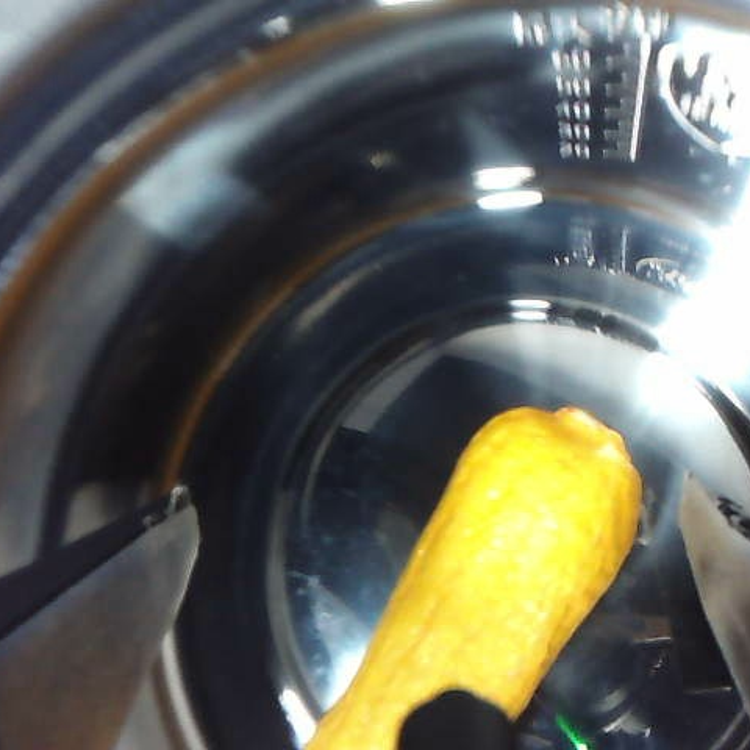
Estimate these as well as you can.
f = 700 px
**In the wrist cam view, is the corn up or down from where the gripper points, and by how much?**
0.015 meters down

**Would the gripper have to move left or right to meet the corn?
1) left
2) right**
2

